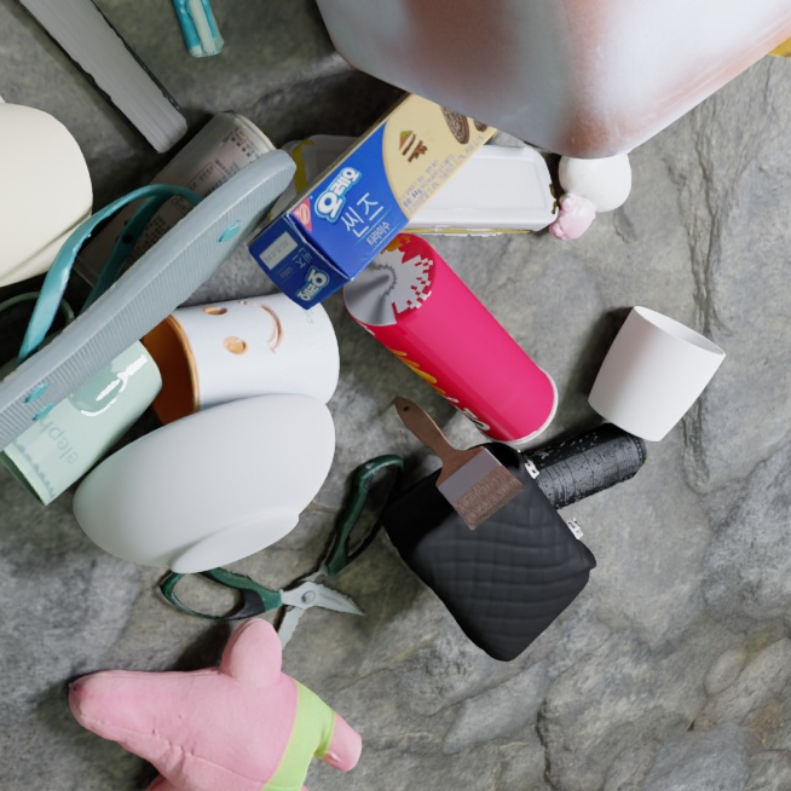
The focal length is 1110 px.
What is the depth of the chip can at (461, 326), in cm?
78.6
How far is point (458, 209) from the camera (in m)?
0.719
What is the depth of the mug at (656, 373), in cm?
93.8
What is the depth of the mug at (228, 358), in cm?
71.9
